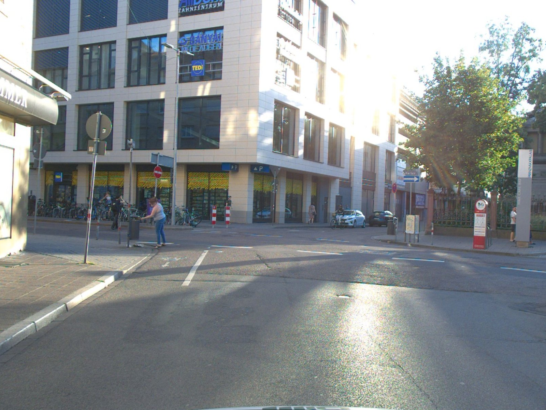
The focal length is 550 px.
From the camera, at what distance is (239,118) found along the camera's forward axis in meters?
35.7

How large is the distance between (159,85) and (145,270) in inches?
1126

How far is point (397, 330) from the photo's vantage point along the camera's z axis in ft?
23.3

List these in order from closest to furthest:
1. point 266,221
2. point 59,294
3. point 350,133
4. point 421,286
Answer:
point 59,294 → point 421,286 → point 266,221 → point 350,133

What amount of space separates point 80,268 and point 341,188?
42.4 meters

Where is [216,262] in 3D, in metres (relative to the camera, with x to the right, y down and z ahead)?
(-1.42, 1.37, 13.80)

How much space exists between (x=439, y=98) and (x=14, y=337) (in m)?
30.5

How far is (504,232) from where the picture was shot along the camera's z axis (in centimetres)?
2985

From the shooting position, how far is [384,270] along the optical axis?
13.2 metres

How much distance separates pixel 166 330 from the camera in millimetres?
6728

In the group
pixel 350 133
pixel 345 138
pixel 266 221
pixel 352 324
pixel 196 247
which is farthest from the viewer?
pixel 350 133

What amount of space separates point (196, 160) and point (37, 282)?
28150mm

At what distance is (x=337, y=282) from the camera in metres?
11.1

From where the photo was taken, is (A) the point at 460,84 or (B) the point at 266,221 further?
(B) the point at 266,221

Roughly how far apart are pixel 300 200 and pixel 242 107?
12316 mm

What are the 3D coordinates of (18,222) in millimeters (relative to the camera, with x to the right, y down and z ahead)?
(-5993, 398, 13052)

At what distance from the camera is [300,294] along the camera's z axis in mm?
9544

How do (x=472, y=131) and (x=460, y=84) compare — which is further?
(x=460, y=84)

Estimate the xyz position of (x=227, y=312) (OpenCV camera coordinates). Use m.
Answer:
(-0.64, 1.44, 7.81)

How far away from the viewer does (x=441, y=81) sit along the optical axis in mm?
32634

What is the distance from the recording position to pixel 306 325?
701 centimetres

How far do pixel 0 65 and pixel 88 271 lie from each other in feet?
15.2

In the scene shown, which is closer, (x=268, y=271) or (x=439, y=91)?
(x=268, y=271)
